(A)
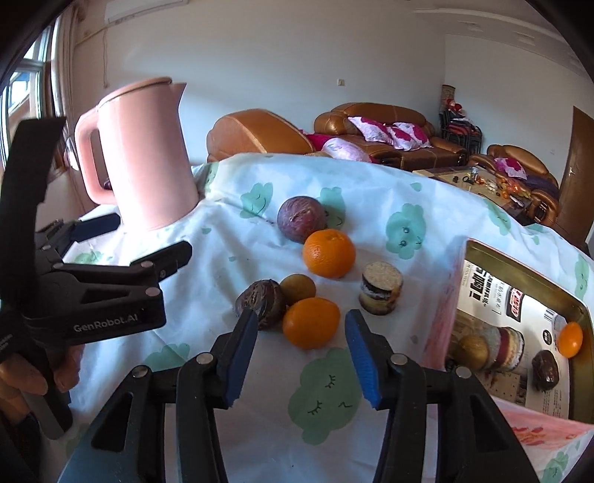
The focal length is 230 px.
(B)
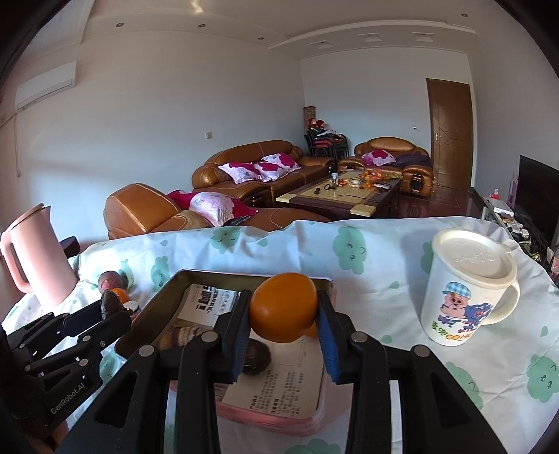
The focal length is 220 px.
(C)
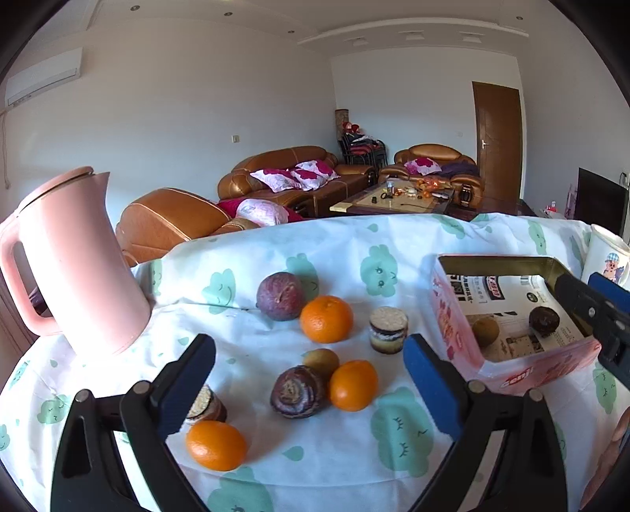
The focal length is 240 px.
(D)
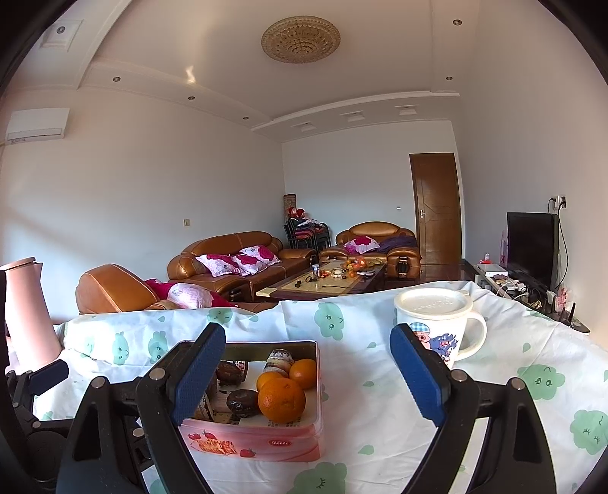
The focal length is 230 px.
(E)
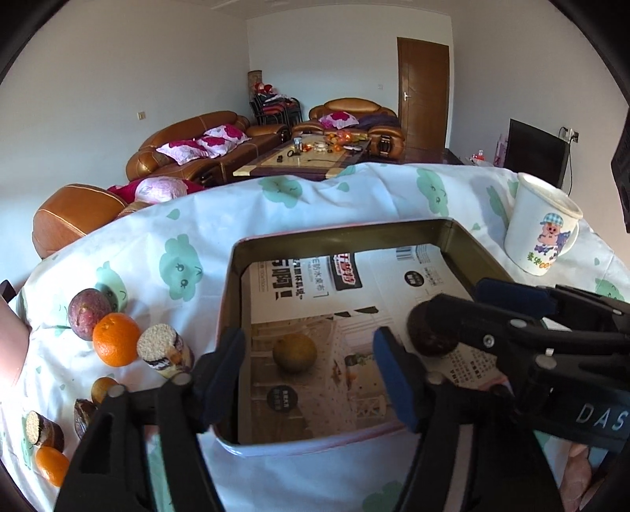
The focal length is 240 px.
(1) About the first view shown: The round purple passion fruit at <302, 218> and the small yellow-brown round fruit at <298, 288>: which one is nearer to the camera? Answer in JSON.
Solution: {"estimate": "small yellow-brown round fruit"}
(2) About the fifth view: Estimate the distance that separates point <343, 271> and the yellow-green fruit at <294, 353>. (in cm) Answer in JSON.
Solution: {"estimate_cm": 9.5}
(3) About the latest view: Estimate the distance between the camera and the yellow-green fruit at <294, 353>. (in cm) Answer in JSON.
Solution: {"estimate_cm": 13.9}
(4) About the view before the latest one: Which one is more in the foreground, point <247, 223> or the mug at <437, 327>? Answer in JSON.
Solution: {"estimate": "mug at <437, 327>"}
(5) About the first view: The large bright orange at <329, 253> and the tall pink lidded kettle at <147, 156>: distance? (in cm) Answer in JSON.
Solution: {"estimate_cm": 26.5}
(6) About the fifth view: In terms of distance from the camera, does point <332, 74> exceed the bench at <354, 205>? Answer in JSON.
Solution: {"estimate": true}
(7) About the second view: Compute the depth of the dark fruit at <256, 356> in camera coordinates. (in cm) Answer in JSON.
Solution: {"estimate_cm": 16.9}
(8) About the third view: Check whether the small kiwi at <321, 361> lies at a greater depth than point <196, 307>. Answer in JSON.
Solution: {"estimate": false}
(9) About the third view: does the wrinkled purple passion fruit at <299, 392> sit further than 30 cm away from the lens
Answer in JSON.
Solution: {"estimate": false}
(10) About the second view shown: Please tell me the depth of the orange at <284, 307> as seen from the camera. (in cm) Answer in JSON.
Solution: {"estimate_cm": 9.9}
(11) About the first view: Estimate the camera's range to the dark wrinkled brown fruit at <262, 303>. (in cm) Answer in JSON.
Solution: {"estimate_cm": 15.2}
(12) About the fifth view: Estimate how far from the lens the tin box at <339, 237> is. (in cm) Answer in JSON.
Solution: {"estimate_cm": 19.8}
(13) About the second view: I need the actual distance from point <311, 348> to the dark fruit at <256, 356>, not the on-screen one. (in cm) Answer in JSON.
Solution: {"estimate_cm": 5.7}
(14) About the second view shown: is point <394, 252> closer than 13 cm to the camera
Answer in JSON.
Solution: {"estimate": false}
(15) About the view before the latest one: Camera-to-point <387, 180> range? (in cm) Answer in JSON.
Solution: {"estimate_cm": 402.5}
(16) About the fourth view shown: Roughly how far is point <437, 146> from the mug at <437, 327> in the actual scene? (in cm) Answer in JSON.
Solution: {"estimate_cm": 463.5}
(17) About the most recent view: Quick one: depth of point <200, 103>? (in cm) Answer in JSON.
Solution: {"estimate_cm": 250.0}
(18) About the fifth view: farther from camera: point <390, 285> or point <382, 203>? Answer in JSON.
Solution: {"estimate": "point <382, 203>"}
